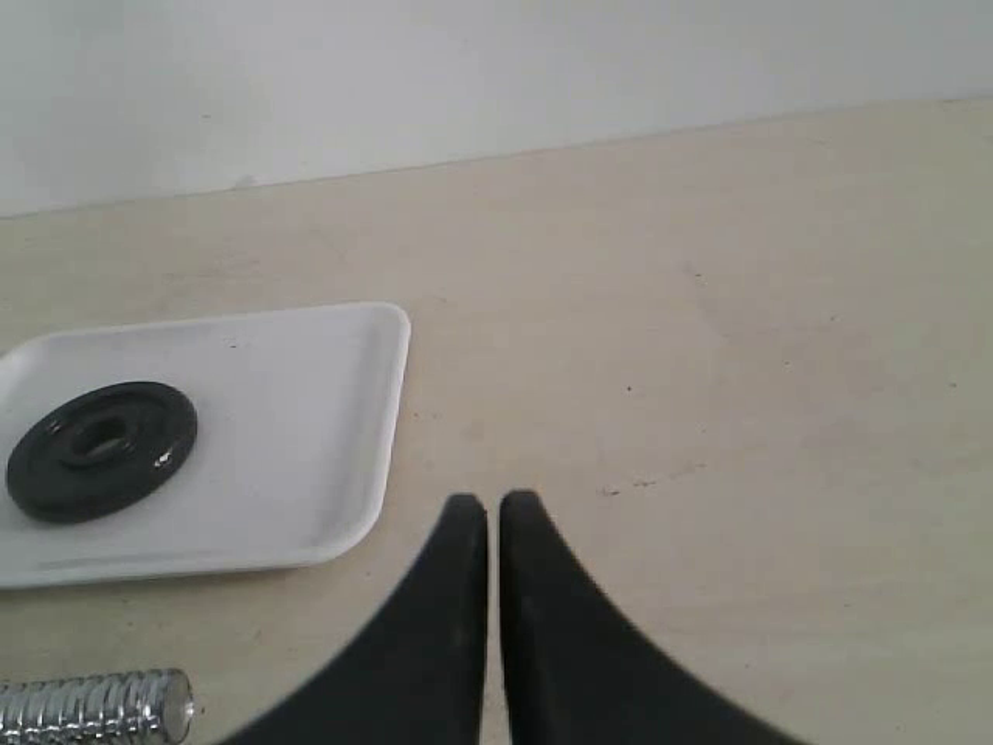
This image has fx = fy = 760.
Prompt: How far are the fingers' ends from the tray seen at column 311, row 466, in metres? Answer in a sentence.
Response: The gap between the jaw tips and the tray seen at column 311, row 466 is about 0.275 metres.

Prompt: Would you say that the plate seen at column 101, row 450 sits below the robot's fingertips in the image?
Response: No.

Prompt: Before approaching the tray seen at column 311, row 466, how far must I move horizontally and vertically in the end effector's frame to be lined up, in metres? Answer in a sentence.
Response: The alignment correction needed for the tray seen at column 311, row 466 in the gripper frame is 0.089 metres to the left and 0.116 metres down.

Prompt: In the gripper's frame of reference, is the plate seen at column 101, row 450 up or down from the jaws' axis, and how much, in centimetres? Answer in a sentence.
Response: The up/down offset of the plate seen at column 101, row 450 from the tool axis, in the gripper's own frame, is 12.1 centimetres down.

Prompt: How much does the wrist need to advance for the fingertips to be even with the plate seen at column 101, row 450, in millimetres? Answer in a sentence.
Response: The forward offset of the plate seen at column 101, row 450 from the gripper's fingertips along the gripper's axis is 259 millimetres.

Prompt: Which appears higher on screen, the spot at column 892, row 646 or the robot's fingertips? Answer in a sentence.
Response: In the frame, the robot's fingertips appear higher than the spot at column 892, row 646.

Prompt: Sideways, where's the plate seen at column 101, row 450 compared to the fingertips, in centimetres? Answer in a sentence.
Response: The lateral shift required before the jaws line up with the plate seen at column 101, row 450 is 20.3 centimetres to the left.

